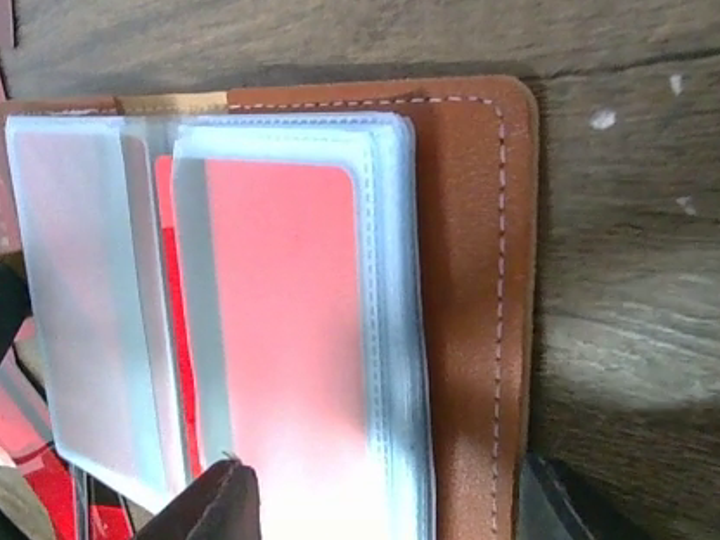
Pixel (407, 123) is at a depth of 9cm.
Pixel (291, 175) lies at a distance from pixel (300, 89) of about 2cm.
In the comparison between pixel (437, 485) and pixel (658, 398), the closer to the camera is pixel (658, 398).
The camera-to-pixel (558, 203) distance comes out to 9cm.
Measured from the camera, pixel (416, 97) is 9cm away.
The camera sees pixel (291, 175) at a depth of 10cm.
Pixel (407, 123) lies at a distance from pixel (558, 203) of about 2cm.
